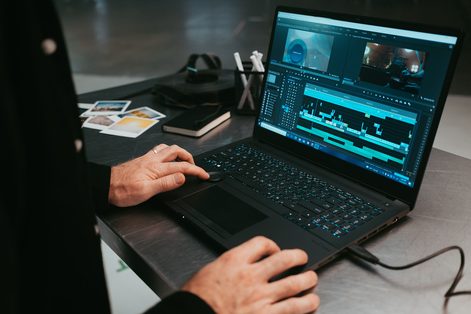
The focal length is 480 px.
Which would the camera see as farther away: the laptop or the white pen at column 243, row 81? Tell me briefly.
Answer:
Farther: the white pen
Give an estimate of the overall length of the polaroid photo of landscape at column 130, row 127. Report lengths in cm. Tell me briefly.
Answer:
It comes to about 11.9 cm.
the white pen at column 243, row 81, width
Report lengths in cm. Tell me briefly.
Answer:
roughly 0.9 cm
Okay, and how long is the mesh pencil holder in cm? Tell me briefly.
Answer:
around 10.7 cm
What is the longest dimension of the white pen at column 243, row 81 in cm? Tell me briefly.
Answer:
Estimated 12.4 cm.
